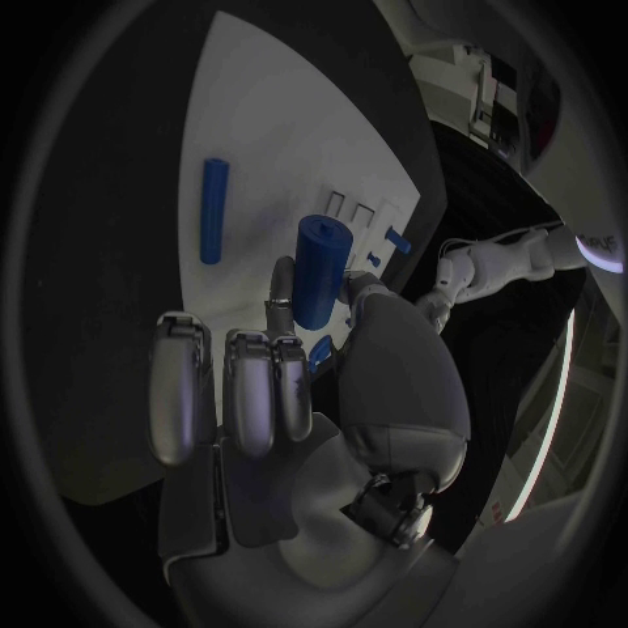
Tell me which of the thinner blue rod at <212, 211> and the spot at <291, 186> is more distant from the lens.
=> Farther: the spot at <291, 186>
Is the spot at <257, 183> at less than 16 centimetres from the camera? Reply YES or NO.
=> YES
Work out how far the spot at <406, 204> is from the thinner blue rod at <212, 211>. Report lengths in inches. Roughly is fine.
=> That's roughly 13 inches.
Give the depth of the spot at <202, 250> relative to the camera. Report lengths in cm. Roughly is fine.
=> Estimated at 10 centimetres.
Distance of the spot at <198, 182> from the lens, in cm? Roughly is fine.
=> It's 8 centimetres away.
